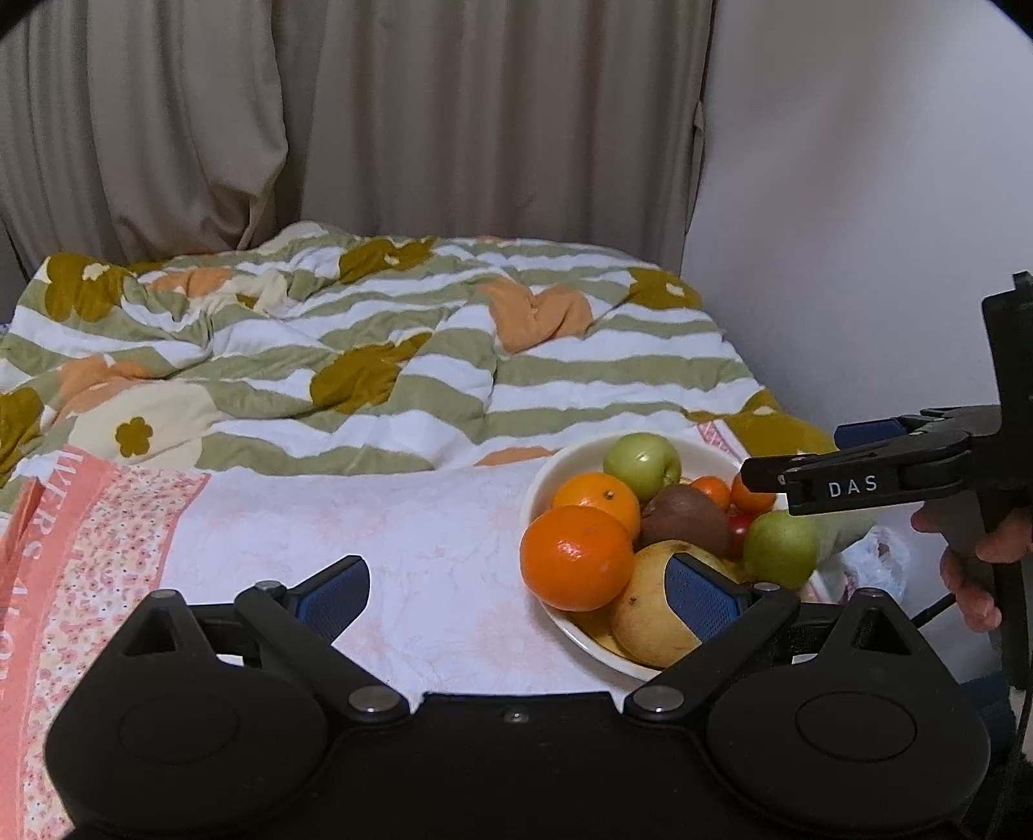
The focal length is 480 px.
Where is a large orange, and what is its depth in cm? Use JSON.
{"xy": [575, 552], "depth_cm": 23.5}
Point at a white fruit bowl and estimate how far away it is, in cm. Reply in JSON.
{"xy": [701, 459], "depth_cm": 35.8}
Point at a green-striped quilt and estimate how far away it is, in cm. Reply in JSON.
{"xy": [321, 348], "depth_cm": 75.0}
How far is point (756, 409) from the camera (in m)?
0.688
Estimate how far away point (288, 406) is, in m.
0.661
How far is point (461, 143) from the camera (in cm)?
110.0
